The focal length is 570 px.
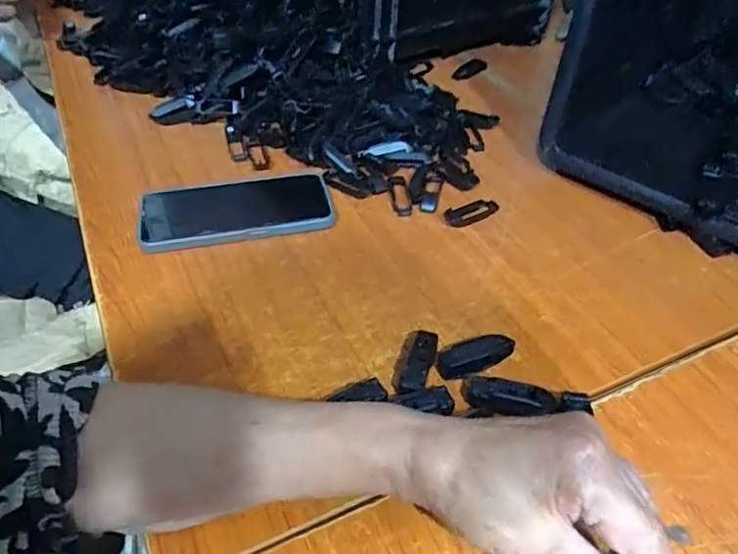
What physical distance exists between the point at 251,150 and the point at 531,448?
444 millimetres

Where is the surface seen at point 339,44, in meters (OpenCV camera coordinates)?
(-0.033, -0.256, 0.630)

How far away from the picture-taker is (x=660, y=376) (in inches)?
15.68

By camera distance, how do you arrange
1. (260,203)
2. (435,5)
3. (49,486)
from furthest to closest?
(435,5) > (260,203) > (49,486)

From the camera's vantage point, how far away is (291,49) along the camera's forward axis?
0.612 metres

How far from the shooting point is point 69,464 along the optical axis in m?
0.272

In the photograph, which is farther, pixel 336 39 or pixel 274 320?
pixel 336 39

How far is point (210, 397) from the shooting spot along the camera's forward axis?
0.301 metres

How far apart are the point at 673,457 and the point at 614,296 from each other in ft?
0.450

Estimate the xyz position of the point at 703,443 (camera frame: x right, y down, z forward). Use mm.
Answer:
(212, 106, 362)

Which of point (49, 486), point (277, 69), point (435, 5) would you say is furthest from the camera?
point (435, 5)

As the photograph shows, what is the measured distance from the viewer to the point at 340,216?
20.15 inches

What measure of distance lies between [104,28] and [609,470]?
2.593 feet

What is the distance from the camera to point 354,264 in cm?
46.7

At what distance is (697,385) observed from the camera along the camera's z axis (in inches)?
15.54

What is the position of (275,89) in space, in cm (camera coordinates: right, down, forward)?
(-9.9, -19.8, 60.3)

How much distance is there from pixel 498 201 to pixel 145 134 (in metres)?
0.381

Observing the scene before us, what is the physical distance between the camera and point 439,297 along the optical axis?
446 mm

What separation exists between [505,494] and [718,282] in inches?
12.96

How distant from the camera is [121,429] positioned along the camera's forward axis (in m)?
0.285

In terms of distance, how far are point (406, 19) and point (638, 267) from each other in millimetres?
415

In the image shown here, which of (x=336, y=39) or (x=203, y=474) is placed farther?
(x=336, y=39)

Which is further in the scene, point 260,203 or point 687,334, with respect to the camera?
point 260,203
